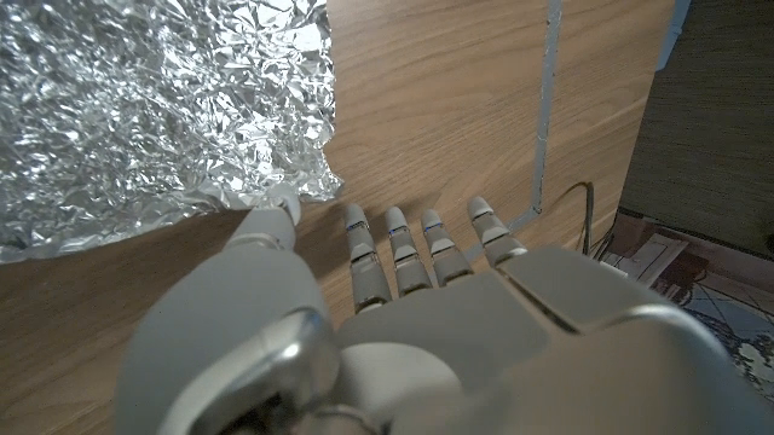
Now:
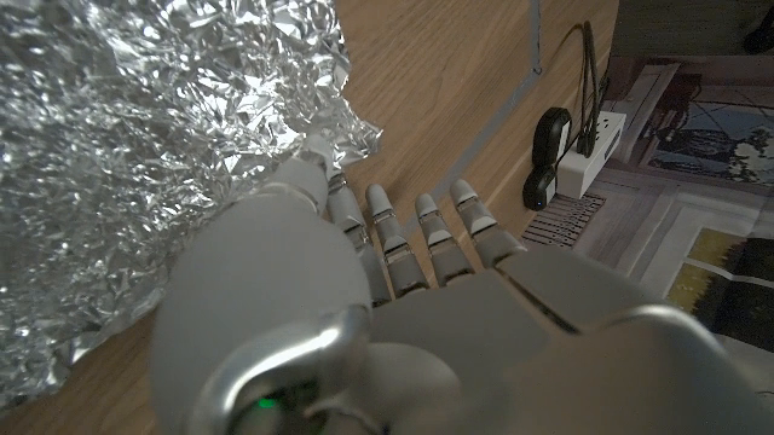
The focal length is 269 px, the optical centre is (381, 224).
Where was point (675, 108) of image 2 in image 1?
[679, 283]
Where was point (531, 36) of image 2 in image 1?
[534, 181]
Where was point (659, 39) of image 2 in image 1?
[681, 211]
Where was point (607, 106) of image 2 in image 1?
[613, 259]
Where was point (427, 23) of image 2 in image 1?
[434, 149]
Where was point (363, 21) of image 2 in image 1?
[376, 134]
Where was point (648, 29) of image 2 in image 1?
[671, 200]
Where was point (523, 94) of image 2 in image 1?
[520, 226]
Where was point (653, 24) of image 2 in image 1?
[676, 197]
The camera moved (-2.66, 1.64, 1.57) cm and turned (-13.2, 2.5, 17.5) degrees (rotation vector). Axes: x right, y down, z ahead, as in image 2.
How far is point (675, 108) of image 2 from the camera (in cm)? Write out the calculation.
Same point in image 1: (679, 283)
Lens distortion: small, but non-square pixels can throw off triangulation
Estimated depth ≈ 50.8 cm
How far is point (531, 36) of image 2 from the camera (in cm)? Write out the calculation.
Same point in image 1: (534, 181)
Lens distortion: small, but non-square pixels can throw off triangulation
Estimated depth ≈ 29.8 cm
